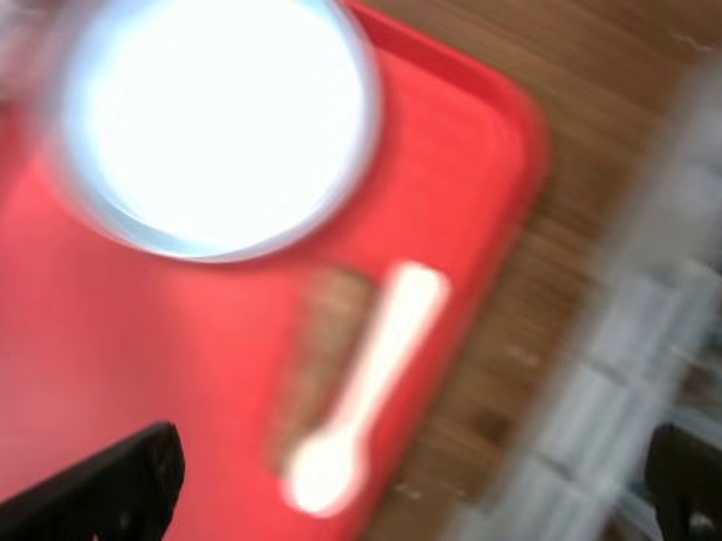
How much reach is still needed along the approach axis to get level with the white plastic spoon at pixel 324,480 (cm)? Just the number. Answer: 13
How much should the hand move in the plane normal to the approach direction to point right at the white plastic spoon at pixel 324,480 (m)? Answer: left: 0.05, then down: 0.16
